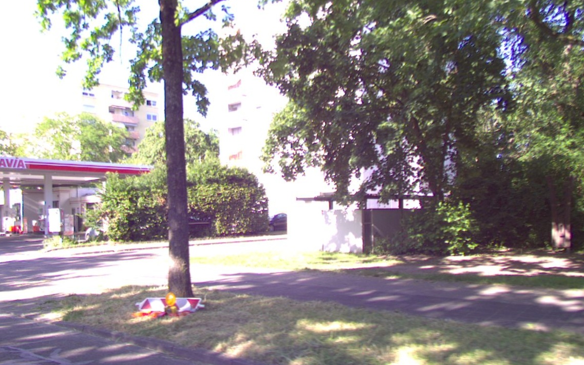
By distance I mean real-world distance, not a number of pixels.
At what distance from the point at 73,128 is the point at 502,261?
236ft

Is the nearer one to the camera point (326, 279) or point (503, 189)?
point (326, 279)

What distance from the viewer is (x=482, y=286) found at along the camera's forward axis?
994cm

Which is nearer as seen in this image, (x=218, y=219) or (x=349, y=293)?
(x=349, y=293)

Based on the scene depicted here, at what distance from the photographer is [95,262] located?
17.6 meters

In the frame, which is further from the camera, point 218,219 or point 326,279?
point 218,219

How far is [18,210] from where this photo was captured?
168ft

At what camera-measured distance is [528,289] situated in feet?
31.1

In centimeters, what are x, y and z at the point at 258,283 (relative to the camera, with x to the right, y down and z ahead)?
(-75, 213, 1096)

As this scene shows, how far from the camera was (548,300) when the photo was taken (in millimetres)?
8410

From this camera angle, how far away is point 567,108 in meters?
22.7

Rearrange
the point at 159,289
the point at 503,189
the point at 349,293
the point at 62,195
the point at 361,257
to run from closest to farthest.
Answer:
the point at 349,293 < the point at 159,289 < the point at 361,257 < the point at 503,189 < the point at 62,195

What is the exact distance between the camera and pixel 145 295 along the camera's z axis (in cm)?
914

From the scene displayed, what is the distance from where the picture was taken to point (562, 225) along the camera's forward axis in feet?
57.0

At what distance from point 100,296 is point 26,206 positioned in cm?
4512

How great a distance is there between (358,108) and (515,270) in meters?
5.72

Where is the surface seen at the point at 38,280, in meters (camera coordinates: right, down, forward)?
(-6.91, 2.56, 13.18)

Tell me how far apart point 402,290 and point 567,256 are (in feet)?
29.8

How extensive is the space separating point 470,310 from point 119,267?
11471 millimetres

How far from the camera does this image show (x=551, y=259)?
1551cm

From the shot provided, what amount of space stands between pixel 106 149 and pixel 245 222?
51773 millimetres

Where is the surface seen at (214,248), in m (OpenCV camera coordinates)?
(-3.83, 3.13, 24.68)

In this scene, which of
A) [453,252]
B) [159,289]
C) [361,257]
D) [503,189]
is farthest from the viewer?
[503,189]
